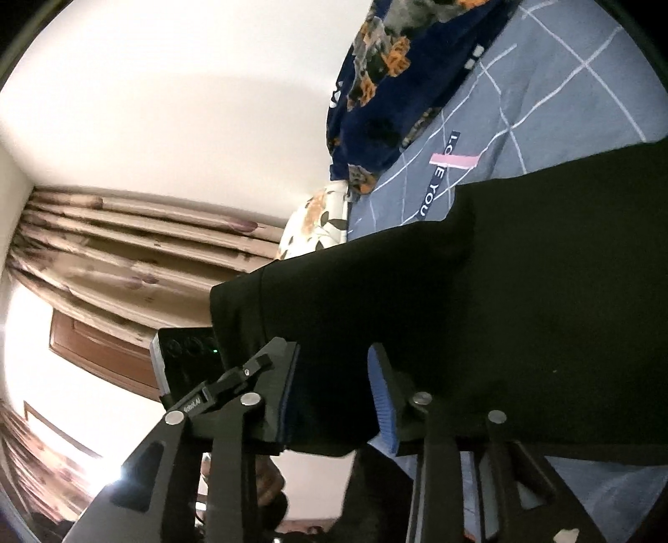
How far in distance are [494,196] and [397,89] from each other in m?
0.271

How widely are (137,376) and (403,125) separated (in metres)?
1.525

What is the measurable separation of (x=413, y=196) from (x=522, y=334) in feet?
0.952

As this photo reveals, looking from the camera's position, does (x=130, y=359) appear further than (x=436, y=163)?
Yes

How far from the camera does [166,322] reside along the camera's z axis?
3.331 ft

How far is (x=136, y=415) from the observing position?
3.058 feet

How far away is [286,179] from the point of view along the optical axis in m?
0.867

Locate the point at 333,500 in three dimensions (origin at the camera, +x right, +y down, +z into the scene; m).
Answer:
(0.012, 1.088, 0.961)

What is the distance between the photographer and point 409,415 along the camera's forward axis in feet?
0.242

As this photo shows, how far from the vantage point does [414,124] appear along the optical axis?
0.356m

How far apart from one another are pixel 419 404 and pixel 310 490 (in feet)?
4.340

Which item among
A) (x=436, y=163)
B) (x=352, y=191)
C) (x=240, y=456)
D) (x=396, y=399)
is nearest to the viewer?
(x=240, y=456)

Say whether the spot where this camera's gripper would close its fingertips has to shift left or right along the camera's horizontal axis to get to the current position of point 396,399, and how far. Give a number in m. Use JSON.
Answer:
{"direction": "right", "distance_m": 0.021}

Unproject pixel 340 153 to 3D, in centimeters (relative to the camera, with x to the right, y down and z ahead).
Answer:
(2.3, -33.7, 61.6)

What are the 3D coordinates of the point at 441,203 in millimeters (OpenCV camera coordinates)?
(138, -100, 294)

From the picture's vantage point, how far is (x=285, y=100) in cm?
54.8

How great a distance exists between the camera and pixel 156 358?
18.5 cm

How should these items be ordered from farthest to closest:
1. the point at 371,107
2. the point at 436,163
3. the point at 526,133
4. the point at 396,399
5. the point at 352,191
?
1. the point at 352,191
2. the point at 371,107
3. the point at 436,163
4. the point at 526,133
5. the point at 396,399

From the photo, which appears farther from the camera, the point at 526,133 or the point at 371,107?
the point at 371,107

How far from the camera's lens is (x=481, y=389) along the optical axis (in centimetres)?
15.5

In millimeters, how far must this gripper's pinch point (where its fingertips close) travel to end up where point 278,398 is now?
53

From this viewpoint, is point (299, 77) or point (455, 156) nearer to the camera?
point (455, 156)

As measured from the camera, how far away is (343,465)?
106.0 centimetres

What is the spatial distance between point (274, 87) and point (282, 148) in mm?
233

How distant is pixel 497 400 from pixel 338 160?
65.8 centimetres

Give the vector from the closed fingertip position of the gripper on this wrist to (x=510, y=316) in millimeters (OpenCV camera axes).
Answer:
(127, -13, 23)

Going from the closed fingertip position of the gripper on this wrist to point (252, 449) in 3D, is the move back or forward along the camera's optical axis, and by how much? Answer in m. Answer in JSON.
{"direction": "back", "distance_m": 0.067}
